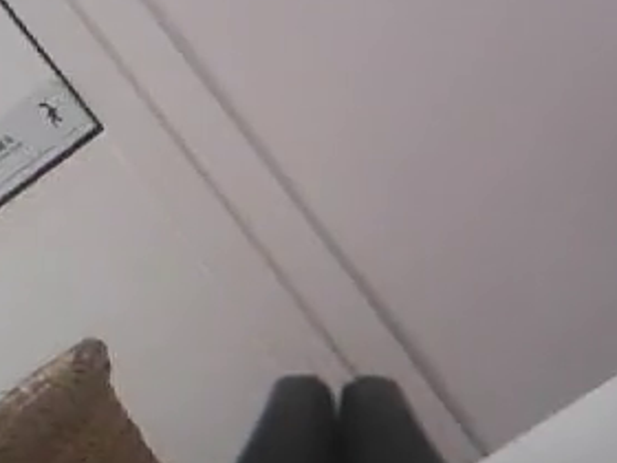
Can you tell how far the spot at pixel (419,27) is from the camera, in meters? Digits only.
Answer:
1.19
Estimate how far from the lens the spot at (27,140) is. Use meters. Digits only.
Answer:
1.28
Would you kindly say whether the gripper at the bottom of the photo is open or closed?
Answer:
Closed, or very nearly so
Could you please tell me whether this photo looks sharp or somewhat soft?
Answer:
Somewhat soft and blurry
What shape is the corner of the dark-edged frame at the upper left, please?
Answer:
A right-angled corner
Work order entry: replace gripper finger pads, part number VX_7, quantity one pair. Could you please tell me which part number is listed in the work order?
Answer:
The part number listed is VX_7.
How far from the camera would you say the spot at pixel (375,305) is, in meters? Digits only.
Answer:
1.28
